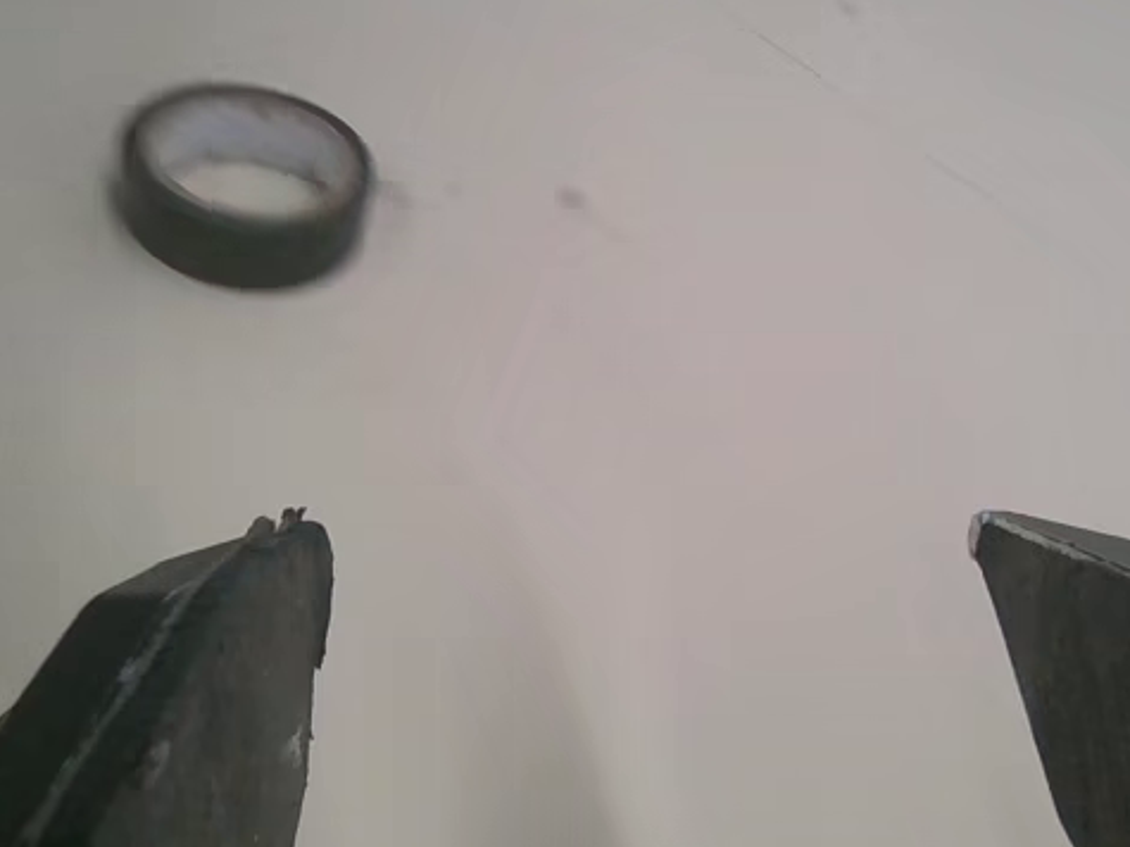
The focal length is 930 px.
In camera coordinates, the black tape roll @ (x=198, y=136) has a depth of 7.9 inches.
